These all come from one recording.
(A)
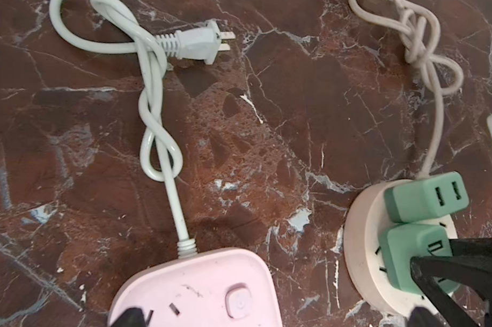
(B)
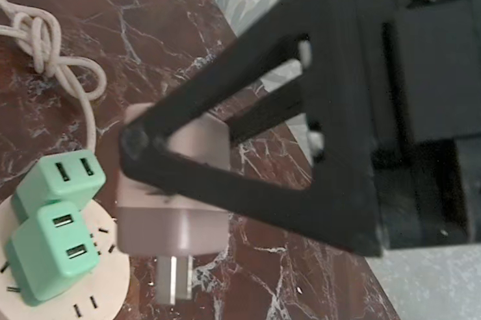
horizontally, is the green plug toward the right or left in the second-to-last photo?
right

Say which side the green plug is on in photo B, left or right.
left

